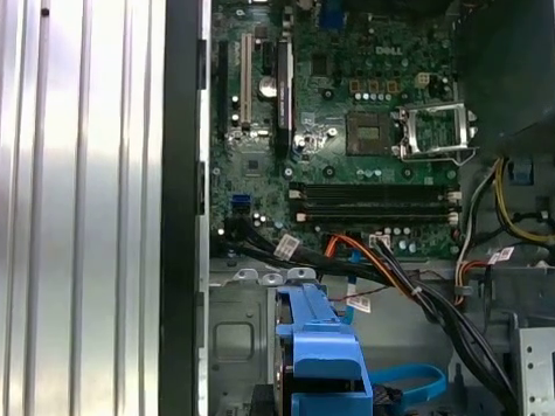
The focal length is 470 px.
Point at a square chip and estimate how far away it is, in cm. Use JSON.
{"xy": [367, 129], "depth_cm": 44.2}
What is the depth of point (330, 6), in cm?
42.8
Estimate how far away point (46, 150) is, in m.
0.43
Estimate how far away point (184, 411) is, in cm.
25.4
